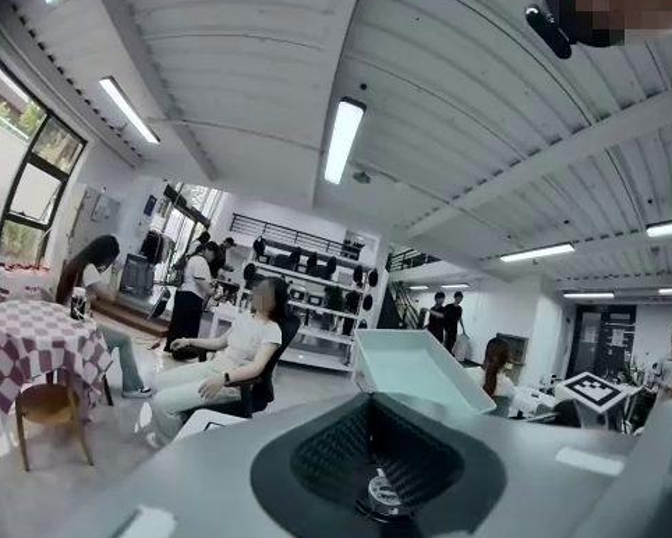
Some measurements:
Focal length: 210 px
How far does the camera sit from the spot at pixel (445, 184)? 233.0 centimeters.
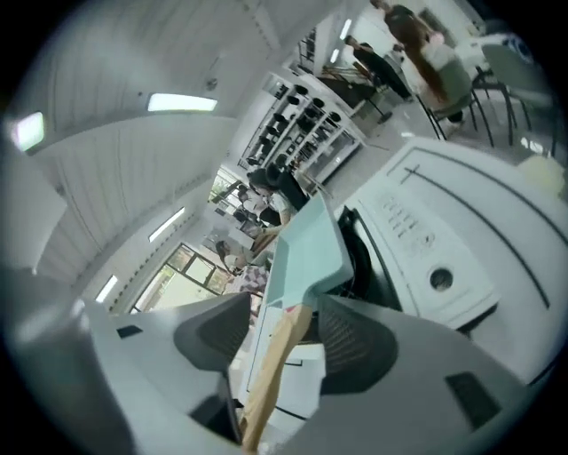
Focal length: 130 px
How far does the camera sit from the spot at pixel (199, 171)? 300.7 centimeters.
